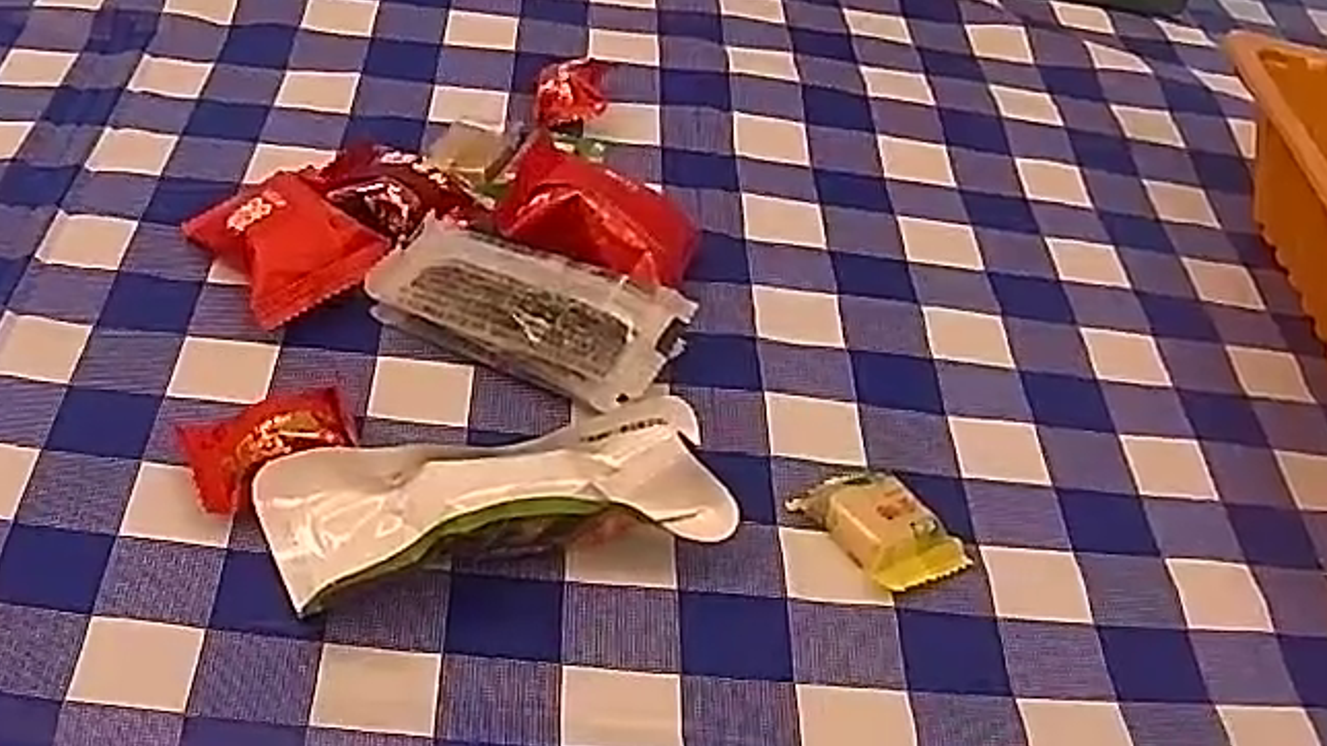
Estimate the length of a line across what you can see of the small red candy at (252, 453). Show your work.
Physical size ≈ 4.2 cm
Edge pixels: (193, 475), (350, 419)
Apparent size = sqrt((350 - 193)^2 + (475 - 419)^2) = 167 px
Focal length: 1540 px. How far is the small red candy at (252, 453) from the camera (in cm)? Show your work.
Distance from the camera = focal length * physical size / apparent size = 1540 * 4.2 / 167 = 38.7 cm
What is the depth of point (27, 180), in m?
0.466
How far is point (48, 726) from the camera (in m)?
0.317
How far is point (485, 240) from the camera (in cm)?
44.7
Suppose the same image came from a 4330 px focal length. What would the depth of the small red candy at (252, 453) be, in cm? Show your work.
Distance from the camera = focal length * physical size / apparent size = 4330 * 4.2 / 167 = 108.9 cm
